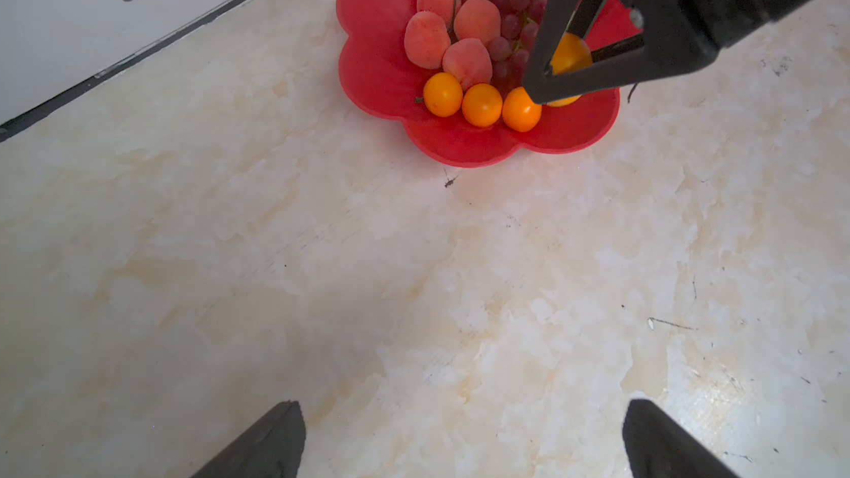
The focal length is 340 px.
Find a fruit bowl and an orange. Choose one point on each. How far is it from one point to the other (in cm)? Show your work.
Fruit bowl: at (381, 80), depth ≈ 28.6 cm
Orange: at (482, 98), depth ≈ 27.2 cm
Offset across the image ≈ 8.6 cm
Depth offset = 28.6 − 27.2 = 1.4 cm
Distance = √(offset across the image² + depth offset²) = √(8.6² + 1.4²) = 8.7 cm
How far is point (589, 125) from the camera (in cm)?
24.7
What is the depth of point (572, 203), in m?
0.274
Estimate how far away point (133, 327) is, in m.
0.247
